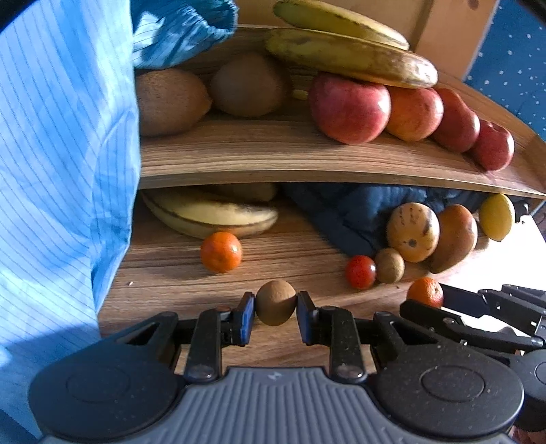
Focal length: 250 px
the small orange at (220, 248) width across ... 0.029 meters.
